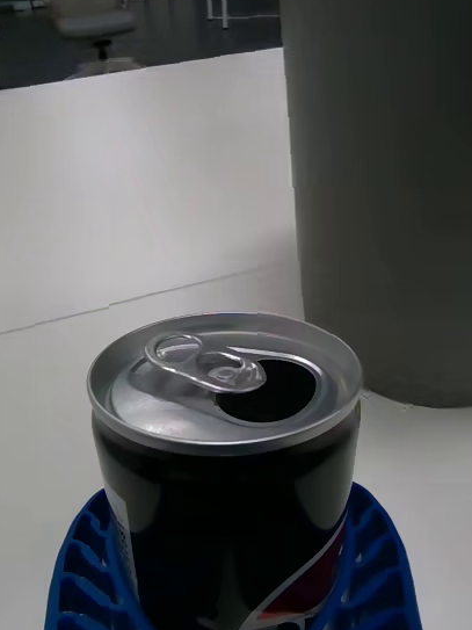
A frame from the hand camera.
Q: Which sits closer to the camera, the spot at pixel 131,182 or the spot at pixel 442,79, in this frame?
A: the spot at pixel 442,79
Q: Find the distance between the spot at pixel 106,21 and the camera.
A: approximately 288.2 centimetres
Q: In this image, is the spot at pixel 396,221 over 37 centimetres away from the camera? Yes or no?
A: no
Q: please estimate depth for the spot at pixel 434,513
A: approximately 21.2 centimetres
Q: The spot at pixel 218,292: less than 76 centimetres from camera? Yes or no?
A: yes
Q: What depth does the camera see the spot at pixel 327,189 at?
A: approximately 21.4 centimetres
